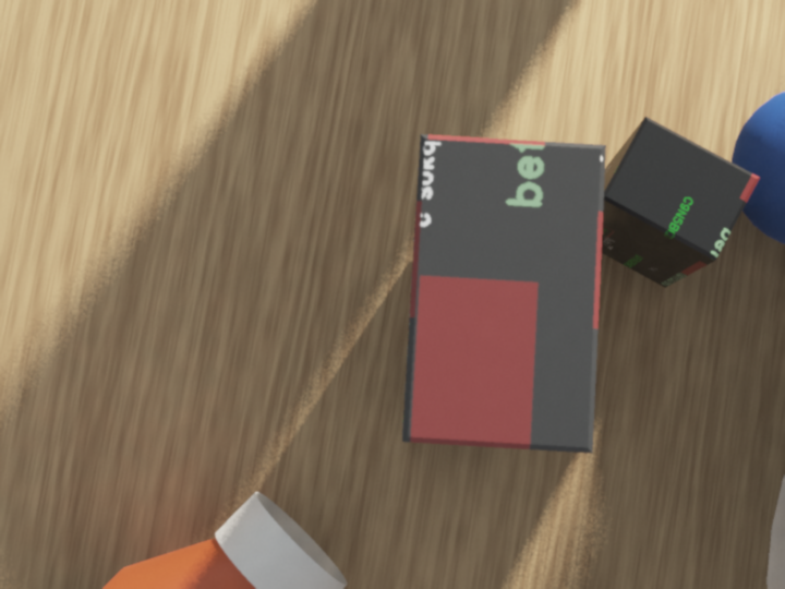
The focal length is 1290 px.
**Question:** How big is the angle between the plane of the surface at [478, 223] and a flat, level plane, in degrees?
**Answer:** 0

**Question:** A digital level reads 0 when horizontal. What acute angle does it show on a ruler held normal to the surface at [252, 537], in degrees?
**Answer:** 58

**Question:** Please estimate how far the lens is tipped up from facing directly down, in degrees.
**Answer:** 6

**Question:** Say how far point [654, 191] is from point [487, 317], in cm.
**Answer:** 9.9

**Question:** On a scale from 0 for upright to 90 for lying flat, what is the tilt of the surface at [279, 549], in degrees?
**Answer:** 83

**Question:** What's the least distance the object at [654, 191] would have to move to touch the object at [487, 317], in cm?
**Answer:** 1.4

